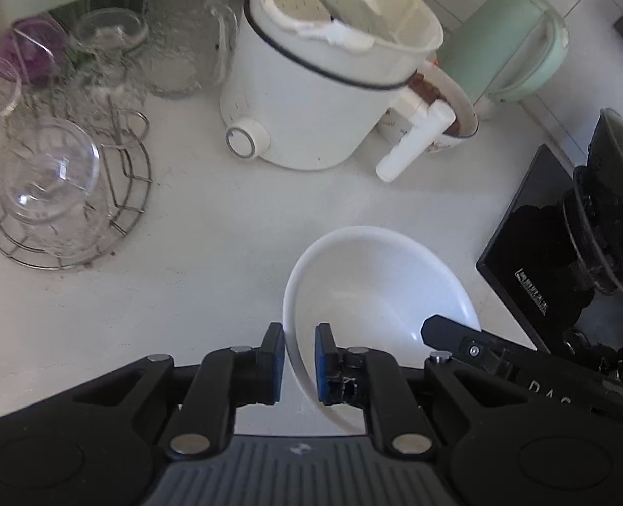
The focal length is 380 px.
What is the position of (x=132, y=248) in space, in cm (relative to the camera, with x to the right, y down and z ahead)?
(-14.6, -0.3, 28.5)

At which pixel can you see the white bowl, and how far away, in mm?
(378, 296), 215 mm

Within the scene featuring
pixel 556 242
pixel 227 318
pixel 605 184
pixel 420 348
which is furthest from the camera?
pixel 556 242

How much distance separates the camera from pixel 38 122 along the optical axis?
151 millimetres

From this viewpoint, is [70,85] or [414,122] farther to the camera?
[414,122]

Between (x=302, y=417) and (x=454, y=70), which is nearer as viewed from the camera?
(x=302, y=417)

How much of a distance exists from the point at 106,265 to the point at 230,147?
0.156 meters

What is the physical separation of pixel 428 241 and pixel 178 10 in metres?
0.350

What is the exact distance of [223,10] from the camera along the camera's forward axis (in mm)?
266

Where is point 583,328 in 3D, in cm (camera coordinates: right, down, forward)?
(42.5, 12.0, 46.7)

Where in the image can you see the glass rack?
(62, 201)

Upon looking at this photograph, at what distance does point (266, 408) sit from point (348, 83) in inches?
10.19

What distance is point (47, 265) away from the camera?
0.249m

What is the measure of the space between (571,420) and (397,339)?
153mm

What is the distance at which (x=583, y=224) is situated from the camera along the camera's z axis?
0.444 meters

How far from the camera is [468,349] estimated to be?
180 millimetres

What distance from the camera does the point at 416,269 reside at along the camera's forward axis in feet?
0.672

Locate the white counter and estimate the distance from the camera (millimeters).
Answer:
[212,231], 319 millimeters

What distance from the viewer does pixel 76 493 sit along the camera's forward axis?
0.134 ft

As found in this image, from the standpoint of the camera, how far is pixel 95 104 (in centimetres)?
23.9
